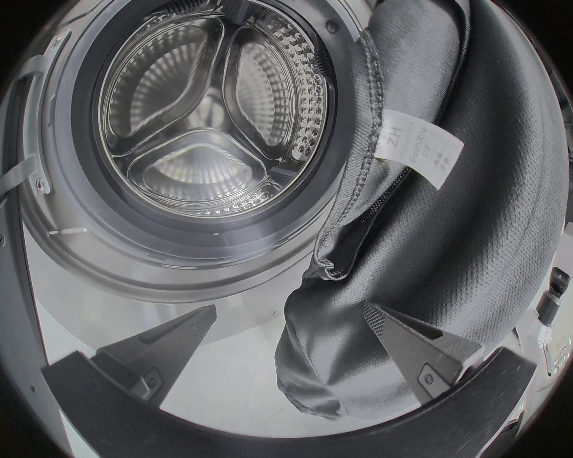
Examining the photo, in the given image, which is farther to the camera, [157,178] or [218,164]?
[218,164]

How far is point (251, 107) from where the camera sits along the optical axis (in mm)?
331

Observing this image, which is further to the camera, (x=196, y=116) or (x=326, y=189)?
(x=196, y=116)

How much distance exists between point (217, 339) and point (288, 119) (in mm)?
634

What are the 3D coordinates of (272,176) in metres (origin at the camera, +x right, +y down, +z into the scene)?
(-0.040, -0.160, 0.461)

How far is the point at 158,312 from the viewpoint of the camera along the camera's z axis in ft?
0.53

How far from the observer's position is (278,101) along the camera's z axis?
35.9 centimetres

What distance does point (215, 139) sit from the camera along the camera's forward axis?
1.105 feet

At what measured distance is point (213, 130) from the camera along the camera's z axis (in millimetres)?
316

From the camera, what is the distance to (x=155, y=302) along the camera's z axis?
0.487 ft

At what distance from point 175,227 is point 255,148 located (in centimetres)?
33.3

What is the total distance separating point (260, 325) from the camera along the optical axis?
0.40 meters

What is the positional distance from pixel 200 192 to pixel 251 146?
0.20 metres

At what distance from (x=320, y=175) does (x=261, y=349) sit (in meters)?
0.45

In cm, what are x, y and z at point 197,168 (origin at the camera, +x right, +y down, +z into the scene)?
(-23.2, -15.9, 35.9)

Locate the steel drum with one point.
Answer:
[203, 114]

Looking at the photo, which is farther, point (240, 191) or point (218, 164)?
point (240, 191)

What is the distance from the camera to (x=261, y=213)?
0.842ft
